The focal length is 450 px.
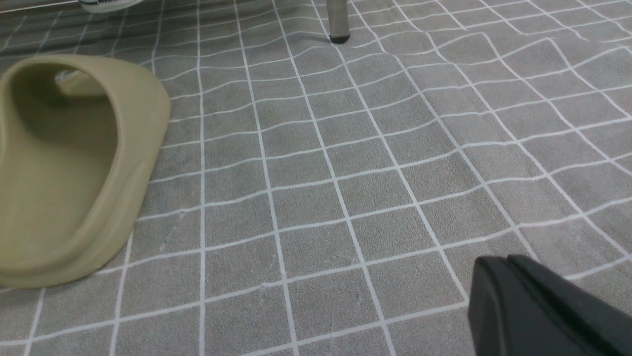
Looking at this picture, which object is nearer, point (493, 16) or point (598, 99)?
point (598, 99)

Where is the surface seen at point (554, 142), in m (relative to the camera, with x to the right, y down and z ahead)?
(0.180, -0.030, 0.341)

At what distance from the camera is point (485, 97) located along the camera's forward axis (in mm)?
392

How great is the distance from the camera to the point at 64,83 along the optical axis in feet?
1.311

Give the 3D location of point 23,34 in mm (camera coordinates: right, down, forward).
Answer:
(-400, -200, 612)

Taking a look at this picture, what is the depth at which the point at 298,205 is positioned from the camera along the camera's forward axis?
1.049 ft

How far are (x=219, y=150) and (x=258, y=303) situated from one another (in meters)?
0.156

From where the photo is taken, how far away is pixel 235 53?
0.500 metres

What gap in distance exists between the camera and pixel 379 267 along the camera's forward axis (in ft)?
0.902

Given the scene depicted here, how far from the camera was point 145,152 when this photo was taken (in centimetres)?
35.2

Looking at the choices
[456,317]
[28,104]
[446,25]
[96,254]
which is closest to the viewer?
[456,317]

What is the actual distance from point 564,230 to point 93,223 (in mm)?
297

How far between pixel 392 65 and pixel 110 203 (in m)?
0.289

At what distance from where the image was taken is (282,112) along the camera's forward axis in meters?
0.406

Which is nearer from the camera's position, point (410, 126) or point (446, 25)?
point (410, 126)

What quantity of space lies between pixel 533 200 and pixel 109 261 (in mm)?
287

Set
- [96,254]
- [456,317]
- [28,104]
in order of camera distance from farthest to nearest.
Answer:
[28,104], [96,254], [456,317]

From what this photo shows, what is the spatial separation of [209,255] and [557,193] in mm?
238

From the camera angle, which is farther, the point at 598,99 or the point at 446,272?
the point at 598,99

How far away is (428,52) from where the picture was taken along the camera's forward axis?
0.456m

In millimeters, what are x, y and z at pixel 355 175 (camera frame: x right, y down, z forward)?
(29, -4, 336)

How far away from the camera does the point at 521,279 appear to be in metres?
0.092

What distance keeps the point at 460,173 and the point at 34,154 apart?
1.057ft
